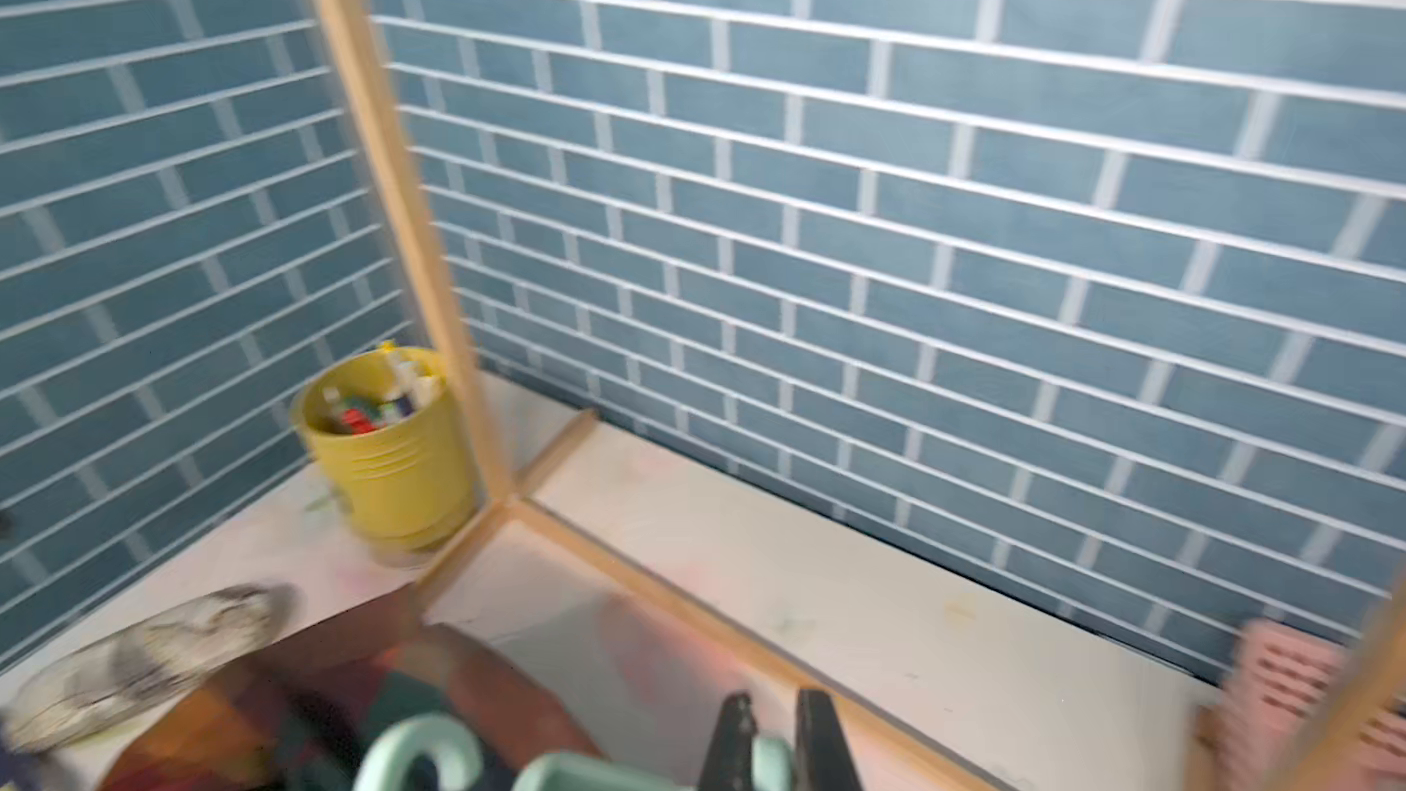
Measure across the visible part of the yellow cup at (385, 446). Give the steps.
Physical size ≈ 17.5 cm
Edge pixels: (355, 356), (420, 551)
Apparent size = √((420 − 355)² + (551 − 356)²) = 206 px
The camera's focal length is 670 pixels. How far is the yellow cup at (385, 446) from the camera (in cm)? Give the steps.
Distance from the camera = focal length × physical size ÷ apparent size = 670 × 17.5 ÷ 206 = 56.9 cm
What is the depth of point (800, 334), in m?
0.609
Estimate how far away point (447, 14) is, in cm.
61.6
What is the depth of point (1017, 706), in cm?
52.5
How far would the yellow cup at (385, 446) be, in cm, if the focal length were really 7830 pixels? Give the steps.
Distance from the camera = focal length × physical size ÷ apparent size = 7830 × 17.5 ÷ 206 = 665.2 cm
